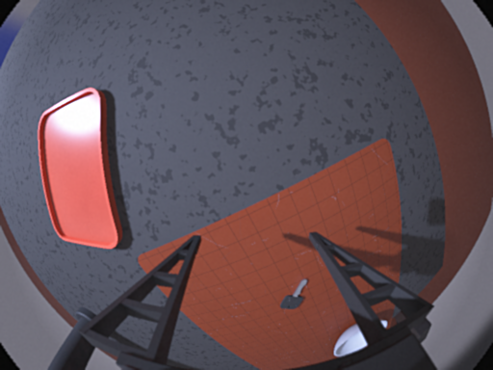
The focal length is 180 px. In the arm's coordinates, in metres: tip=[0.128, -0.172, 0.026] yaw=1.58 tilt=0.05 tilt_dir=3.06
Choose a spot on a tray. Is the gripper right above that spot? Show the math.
Tray: at (79, 171)
Spot straight below the gripper: (251, 212)
Error right in the image ≈ -0.199 m
Error up in the image ≈ 0.045 m
Image right, in the arm's axes = (cos(yaw), sin(yaw)) = (cos(1.58), sin(1.58)) = (-0.009, 1.000)
Image up, in the arm's axes = (-sin(yaw), cos(yaw)) = (-1.000, -0.009)
Move = error right × image right + error up × image up = -0.199 × (-0.009, 1.000) + 0.045 × (-1.000, -0.009) = (-0.043, -0.199) m
Target = tip + move = (0.128, -0.172) + (-0.043, -0.199) = (0.085, -0.371) m
Distance to move = √((-0.043)² + (-0.199)²) = 0.204 m
Lined up (within 0.02 m)? 0.204 ≥ 0.02, so no
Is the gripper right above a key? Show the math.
Key: at (294, 298)
Spot straight below the gripper: (251, 212)
Error right in the image ≈ 0.054 m
Error up in the image ≈ -0.119 m
Image right, in the arm's axes = (cos(yaw), sin(yaw)) = (cos(1.58), sin(1.58)) = (-0.009, 1.000)
Image up, in the arm's axes = (-sin(yaw), cos(yaw)) = (-1.000, -0.009)
Move = error right × image right + error up × image up = 0.054 × (-0.009, 1.000) + (-0.119) × (-1.000, -0.009) = (0.119, 0.055) m
Target = tip + move = (0.128, -0.172) + (0.119, 0.055) = (0.247, -0.117) m
Distance to move = √(0.119² + 0.055²) = 0.131 m
Lined up (within 0.02 m)? 0.131 ≥ 0.02, so no
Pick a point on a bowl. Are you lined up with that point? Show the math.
Bowl: at (352, 342)
Spot straight below the gripper: (251, 212)
Error right in the image ≈ 0.215 m
Error up in the image ≈ -0.311 m
Image right, in the arm's axes = (cos(yaw), sin(yaw)) = (cos(1.58), sin(1.58)) = (-0.009, 1.000)
Image up, in the arm's axes = (-sin(yaw), cos(yaw)) = (-1.000, -0.009)
Move = error right × image right + error up × image up = 0.215 × (-0.009, 1.000) + (-0.311) × (-1.000, -0.009) = (0.309, 0.218) m
Target = tip + move = (0.128, -0.172) + (0.309, 0.218) = (0.437, 0.046) m
Distance to move = √(0.309² + 0.218²) = 0.378 m
Lined up (within 0.02 m)? 0.378 ≥ 0.02, so no
